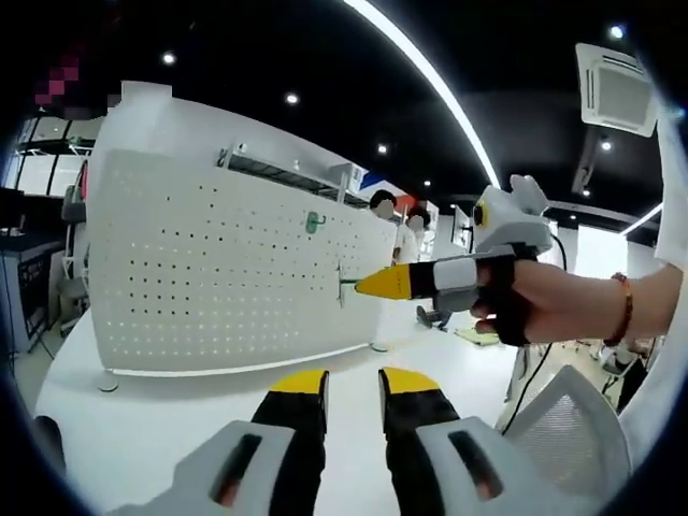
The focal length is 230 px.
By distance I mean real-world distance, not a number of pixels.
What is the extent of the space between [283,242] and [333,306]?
20.5 cm

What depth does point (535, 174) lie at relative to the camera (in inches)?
113.50

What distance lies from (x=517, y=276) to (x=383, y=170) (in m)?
4.569

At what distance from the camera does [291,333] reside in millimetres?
460

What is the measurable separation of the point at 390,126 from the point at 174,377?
3.652 m

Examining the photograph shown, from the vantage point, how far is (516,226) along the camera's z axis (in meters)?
0.147

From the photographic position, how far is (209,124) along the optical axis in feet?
6.476

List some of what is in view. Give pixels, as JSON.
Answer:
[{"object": "white counter", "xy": [140, 430]}]

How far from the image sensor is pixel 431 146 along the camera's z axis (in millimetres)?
3293

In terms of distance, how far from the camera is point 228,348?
0.362 meters

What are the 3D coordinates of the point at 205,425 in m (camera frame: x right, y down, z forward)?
(-0.203, 0.228, 0.211)

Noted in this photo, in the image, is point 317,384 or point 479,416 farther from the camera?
point 479,416

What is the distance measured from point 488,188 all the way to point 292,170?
2.526m

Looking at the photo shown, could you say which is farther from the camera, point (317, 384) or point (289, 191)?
point (289, 191)

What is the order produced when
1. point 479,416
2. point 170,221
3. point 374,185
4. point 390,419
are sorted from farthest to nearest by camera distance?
point 374,185, point 479,416, point 170,221, point 390,419

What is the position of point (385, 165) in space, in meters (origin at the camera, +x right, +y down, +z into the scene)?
(0.724, -1.992, 4.268)

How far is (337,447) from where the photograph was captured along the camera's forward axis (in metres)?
0.240

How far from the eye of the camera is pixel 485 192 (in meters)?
0.174
